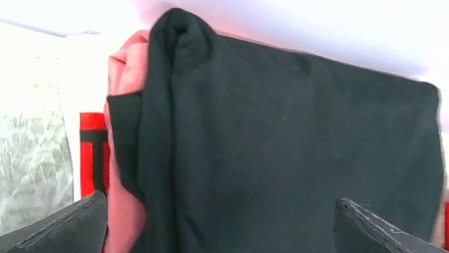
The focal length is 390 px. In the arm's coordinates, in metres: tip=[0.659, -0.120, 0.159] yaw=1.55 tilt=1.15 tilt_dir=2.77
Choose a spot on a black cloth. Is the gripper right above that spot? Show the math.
Black cloth: pixel (242, 141)
Going straight down, the gripper lands at: (167, 206)
Offset right in the image ~ 0.040 m
Offset up in the image ~ 0.036 m
Image right, in the arm's axes = (cos(yaw), sin(yaw)) = (cos(1.55), sin(1.55)) = (0.021, 1.000)
Image up, in the arm's axes = (-sin(yaw), cos(yaw)) = (-1.000, 0.021)
Move = offset right * image right + offset up * image up = 0.040 * (0.021, 1.000) + 0.036 * (-1.000, 0.021) = (-0.035, 0.041) m
New position = tip + move = (0.659, -0.120) + (-0.035, 0.041) = (0.624, -0.079) m
Length of the move = sqrt((-0.035)**2 + 0.041**2) = 0.054 m
Lined up (within 0.02 m)? 0.054 >= 0.02, so no
